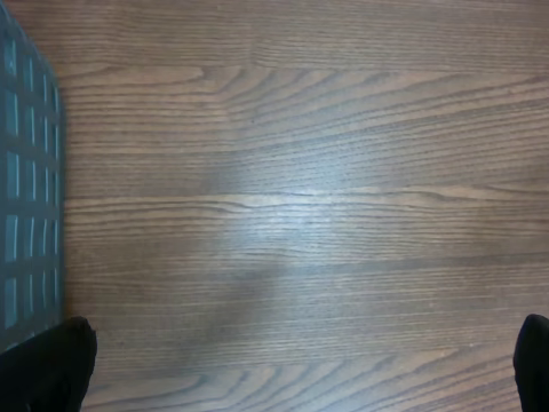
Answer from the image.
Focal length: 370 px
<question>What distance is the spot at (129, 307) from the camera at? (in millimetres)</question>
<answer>The camera is 334 mm from the spot at (129, 307).</answer>
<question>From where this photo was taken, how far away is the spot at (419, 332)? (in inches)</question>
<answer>I'd estimate 14.1 in.</answer>
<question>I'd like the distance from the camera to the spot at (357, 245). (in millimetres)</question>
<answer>Depth: 358 mm.</answer>
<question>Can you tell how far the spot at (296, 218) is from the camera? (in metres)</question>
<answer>It's roughly 0.354 m from the lens.</answer>
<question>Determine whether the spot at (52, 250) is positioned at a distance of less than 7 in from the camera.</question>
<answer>No.</answer>
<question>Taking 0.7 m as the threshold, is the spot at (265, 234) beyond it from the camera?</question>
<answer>No.</answer>
